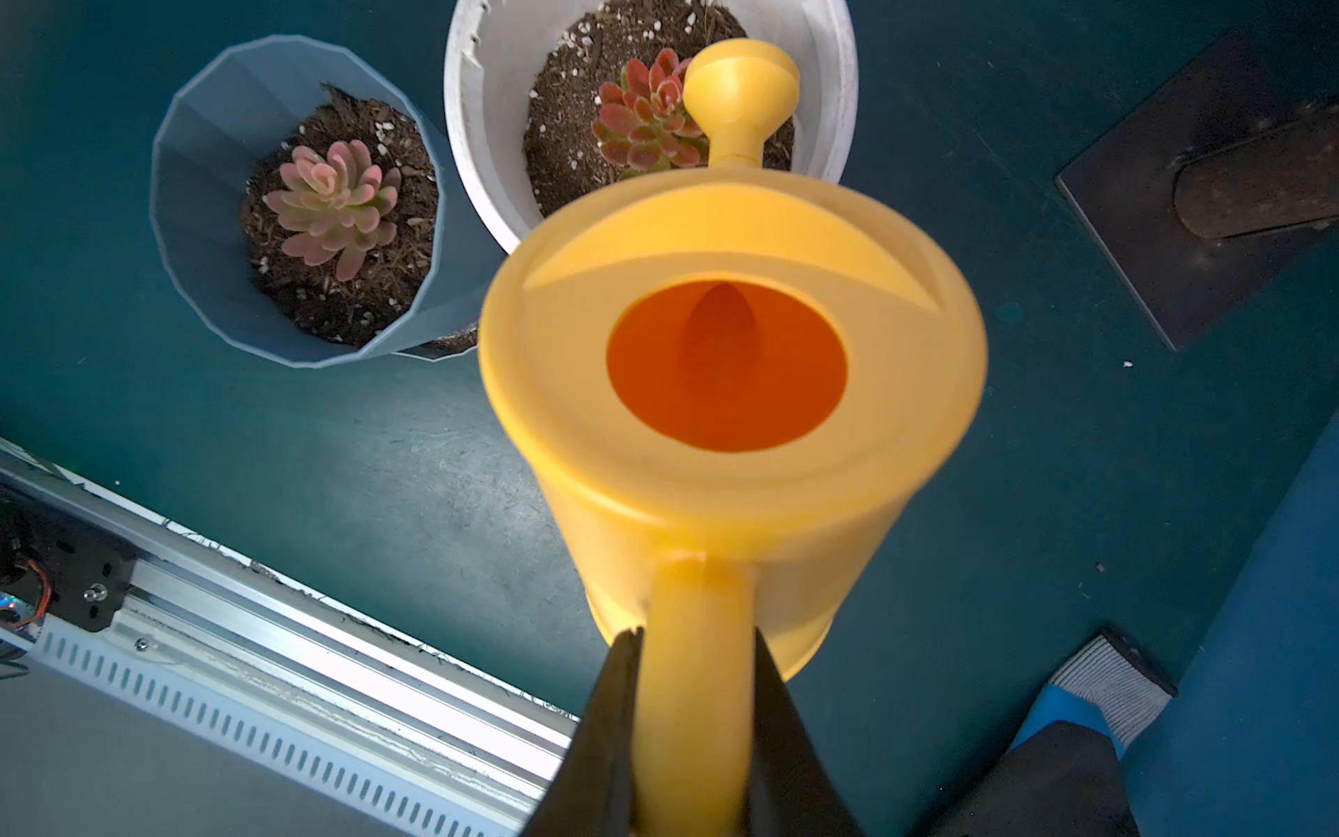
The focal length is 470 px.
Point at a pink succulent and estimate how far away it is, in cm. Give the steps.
Position in the image: (337, 204)
Edges: (305, 260), (367, 148)
Apparent size = sqrt((367 - 305)^2 + (260 - 148)^2) = 128 px
Real size ≈ 6.3 cm
Distance from the camera = focal length * real size / apparent size = 470 * 6.3 / 128 = 23.1 cm
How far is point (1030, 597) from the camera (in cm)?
36.4
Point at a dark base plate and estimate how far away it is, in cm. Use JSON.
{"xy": [1188, 277], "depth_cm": 33.8}
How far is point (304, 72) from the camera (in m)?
0.235
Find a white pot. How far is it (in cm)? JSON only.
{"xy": [504, 33], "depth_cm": 20.5}
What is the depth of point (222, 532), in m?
0.366
